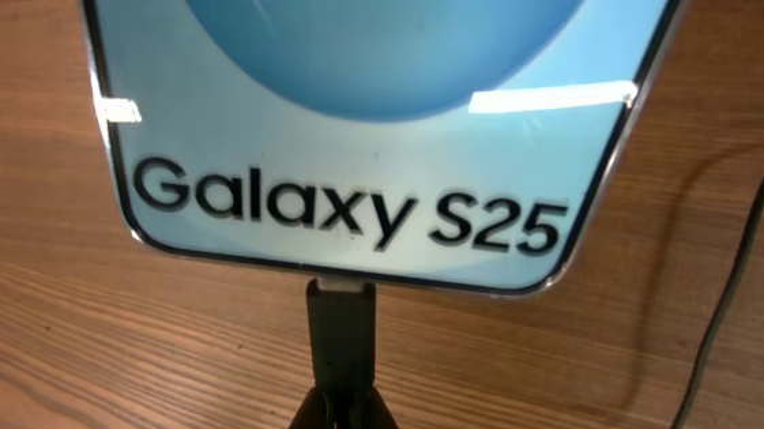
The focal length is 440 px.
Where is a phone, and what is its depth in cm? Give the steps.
Position in the image: (371, 140)
Edge pixels: (108, 147), (621, 147)
Span in pixels = 621 - 108 = 513 px
Physical span ~ 6.7 cm
Distance = focal length * physical span / span in pixels = 440 * 6.7 / 513 = 5.7 cm
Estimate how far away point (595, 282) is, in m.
0.251
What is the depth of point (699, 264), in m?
0.235
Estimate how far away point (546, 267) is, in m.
0.062
